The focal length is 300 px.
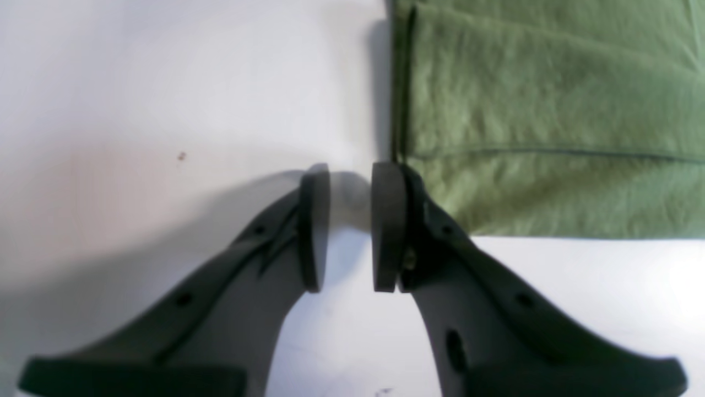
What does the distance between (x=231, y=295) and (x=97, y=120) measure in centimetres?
9.8

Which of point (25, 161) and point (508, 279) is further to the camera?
point (25, 161)

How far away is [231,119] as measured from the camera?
0.116 meters

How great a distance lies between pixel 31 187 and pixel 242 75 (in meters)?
0.085

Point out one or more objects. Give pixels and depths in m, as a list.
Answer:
- shirt (551, 110): 0.132 m

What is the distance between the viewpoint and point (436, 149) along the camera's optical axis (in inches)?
4.89

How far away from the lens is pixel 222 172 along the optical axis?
4.51 inches

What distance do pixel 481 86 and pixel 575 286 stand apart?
9.8cm

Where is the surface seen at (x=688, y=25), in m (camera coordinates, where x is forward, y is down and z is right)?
(0.148, -0.090, 0.169)

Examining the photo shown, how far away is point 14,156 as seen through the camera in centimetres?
10.5

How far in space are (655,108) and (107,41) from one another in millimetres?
240

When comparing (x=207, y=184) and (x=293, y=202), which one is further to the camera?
(x=207, y=184)

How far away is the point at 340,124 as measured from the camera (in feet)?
0.398

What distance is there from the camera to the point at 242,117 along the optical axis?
116mm

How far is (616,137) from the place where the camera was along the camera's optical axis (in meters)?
0.137

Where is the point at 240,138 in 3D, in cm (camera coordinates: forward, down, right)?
(11.6, -2.5, -4.6)

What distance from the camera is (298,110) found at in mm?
119

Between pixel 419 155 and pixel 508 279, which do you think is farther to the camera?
pixel 419 155
